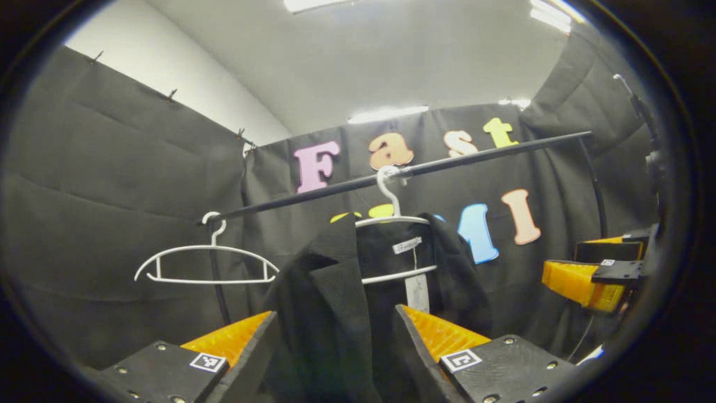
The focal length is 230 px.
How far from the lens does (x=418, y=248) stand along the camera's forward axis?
373 millimetres

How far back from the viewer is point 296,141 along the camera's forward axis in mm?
1354

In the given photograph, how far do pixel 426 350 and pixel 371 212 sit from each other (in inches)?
37.68

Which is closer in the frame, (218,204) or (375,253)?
(375,253)

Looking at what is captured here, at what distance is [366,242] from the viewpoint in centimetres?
34.4

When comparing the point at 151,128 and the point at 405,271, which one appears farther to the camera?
the point at 151,128

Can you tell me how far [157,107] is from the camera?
0.705 m

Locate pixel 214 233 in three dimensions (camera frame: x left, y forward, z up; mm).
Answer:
(363, 485, -95)

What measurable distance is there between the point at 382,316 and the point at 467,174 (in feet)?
2.910

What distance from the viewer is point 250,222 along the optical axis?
115.9 centimetres

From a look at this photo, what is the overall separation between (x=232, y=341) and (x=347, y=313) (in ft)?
0.378

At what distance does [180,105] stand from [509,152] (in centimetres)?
149.7

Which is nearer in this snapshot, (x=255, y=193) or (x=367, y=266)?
(x=367, y=266)

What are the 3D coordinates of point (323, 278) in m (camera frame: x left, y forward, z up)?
(0.031, 0.200, -0.083)

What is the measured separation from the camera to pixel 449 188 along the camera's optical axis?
39.09 inches

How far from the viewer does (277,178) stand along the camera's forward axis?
4.166 ft

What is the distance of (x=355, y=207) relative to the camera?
1.076 meters

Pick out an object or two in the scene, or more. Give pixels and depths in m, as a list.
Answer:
- black jacket (334, 336): 0.224 m
- rail (405, 169): 0.383 m
